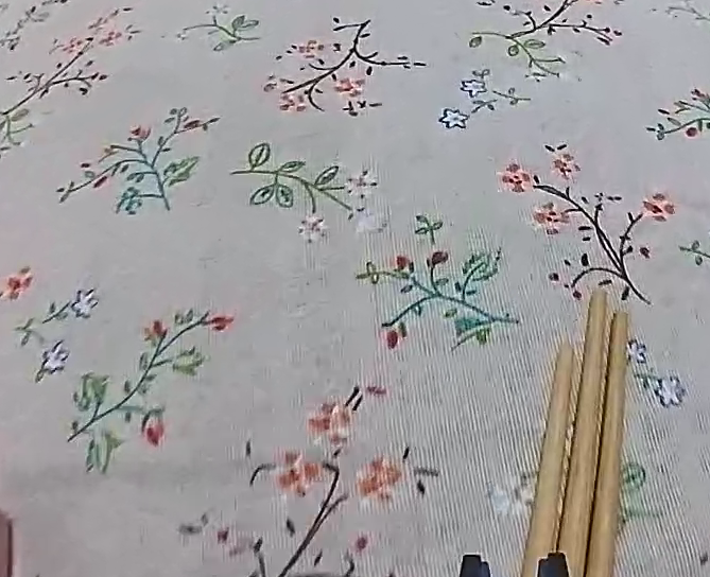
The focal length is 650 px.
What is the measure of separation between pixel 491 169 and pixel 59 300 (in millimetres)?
135

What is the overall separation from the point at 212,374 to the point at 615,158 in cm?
13.8

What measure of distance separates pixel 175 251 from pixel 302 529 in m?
0.090

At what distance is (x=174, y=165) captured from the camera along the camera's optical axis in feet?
0.677

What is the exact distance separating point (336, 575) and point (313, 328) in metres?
0.063

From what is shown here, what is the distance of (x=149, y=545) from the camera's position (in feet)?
0.471

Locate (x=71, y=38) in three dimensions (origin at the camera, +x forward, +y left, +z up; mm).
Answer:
(256, 129, 113)

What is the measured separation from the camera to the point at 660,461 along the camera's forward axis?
0.463 feet

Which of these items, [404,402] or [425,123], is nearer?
[404,402]

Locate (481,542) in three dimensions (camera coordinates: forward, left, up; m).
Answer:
(0.136, -0.027, -0.057)

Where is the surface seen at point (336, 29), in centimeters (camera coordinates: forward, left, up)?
(23.9, 1.1, 10.0)

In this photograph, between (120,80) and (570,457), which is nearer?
(570,457)

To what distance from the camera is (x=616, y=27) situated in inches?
9.22

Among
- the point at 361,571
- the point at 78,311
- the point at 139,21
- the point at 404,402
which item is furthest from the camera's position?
the point at 139,21

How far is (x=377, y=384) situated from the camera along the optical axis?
0.160 metres

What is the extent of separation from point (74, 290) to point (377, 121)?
107 mm

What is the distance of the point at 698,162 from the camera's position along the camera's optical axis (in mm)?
194

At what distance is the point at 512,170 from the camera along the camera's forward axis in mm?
195

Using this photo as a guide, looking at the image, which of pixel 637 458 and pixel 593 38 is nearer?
pixel 637 458

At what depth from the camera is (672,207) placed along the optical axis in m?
0.184

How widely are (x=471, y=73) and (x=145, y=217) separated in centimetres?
11.8

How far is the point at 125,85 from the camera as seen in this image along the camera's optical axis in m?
0.232

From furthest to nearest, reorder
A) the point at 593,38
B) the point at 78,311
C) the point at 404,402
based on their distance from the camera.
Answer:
1. the point at 593,38
2. the point at 78,311
3. the point at 404,402
